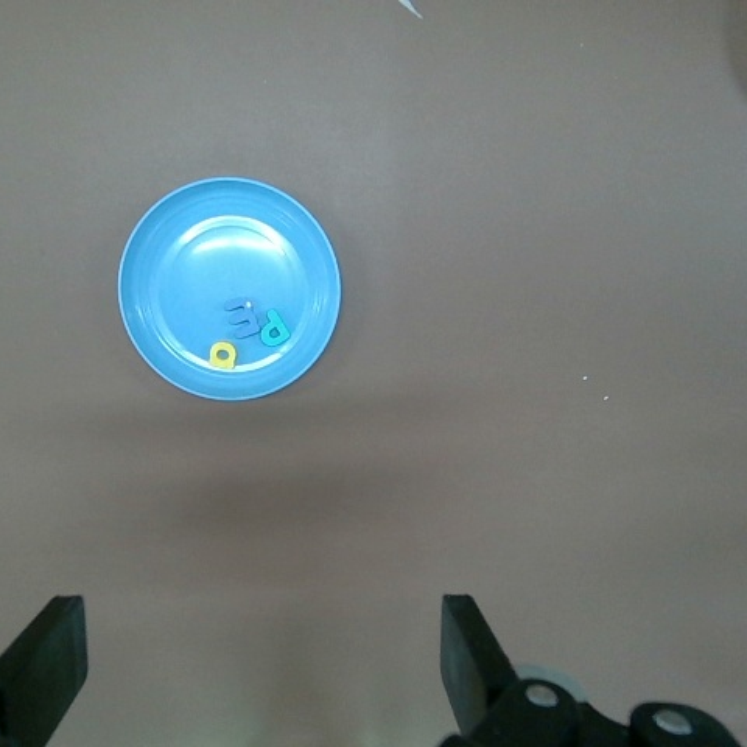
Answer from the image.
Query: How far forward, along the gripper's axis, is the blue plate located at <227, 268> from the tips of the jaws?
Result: About 15.9 inches.
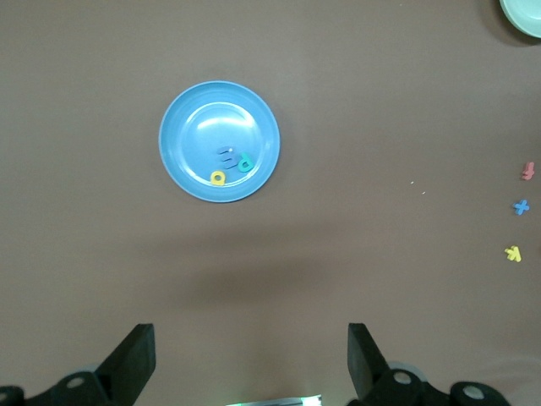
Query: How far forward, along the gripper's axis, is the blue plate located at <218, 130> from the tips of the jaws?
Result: About 16.1 inches.
